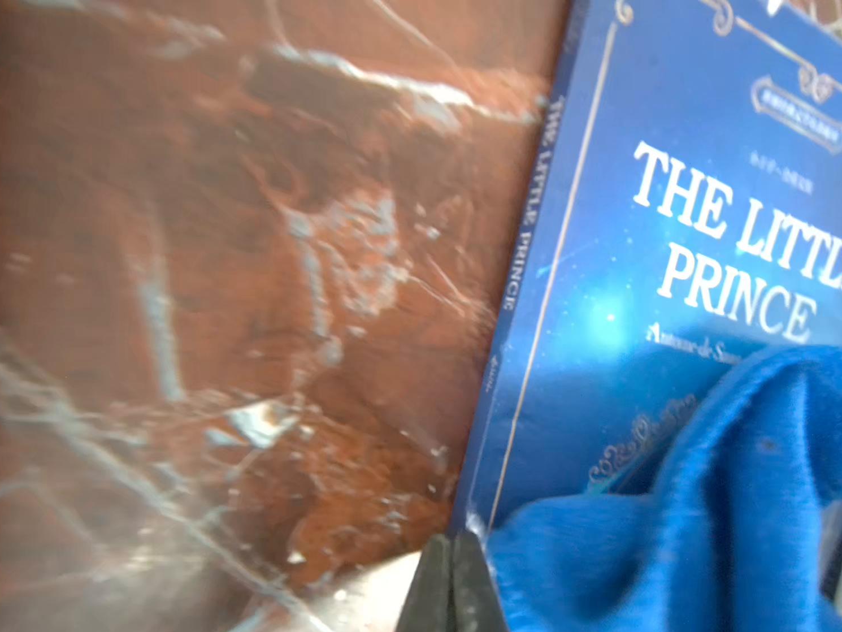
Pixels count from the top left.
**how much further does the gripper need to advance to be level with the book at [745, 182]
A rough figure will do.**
About 6 centimeters

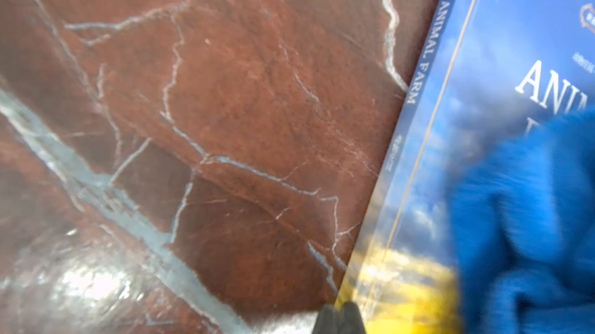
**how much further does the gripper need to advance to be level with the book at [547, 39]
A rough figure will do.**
About 6 centimeters

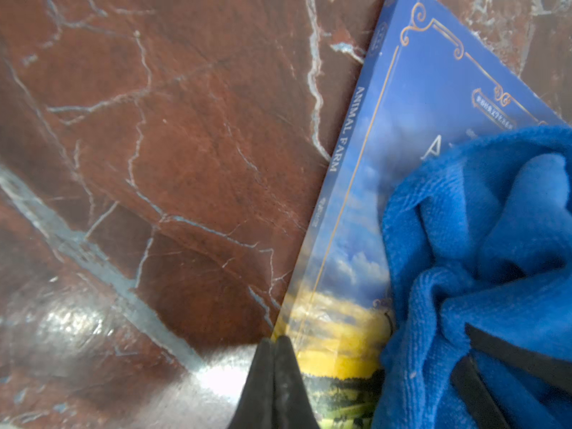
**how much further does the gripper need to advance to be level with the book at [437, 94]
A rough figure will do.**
About 6 centimeters

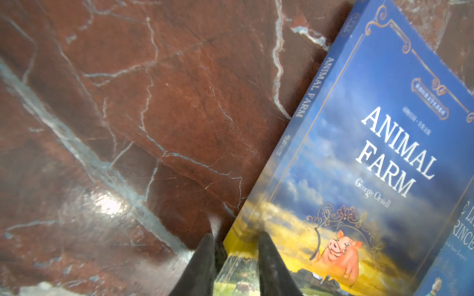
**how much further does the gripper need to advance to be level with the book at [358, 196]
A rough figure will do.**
About 2 centimeters

